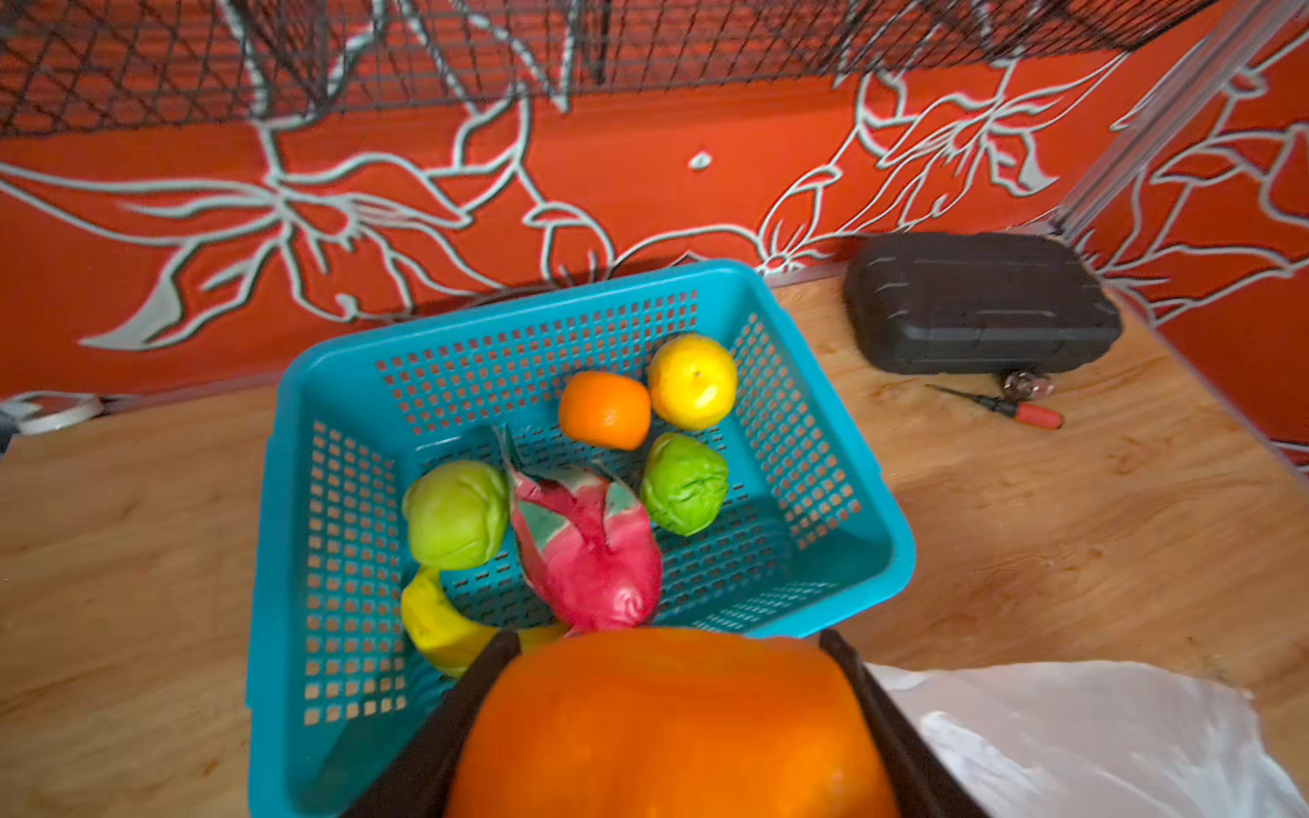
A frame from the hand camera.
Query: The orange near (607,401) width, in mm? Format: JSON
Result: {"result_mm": 71}
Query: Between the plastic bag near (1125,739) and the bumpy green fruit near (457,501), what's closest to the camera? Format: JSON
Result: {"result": "plastic bag"}
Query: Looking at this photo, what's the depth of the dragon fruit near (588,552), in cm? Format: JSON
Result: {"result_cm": 27.6}
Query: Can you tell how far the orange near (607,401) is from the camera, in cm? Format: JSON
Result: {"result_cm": 35.1}
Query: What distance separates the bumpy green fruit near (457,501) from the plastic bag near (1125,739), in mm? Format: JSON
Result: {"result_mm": 351}
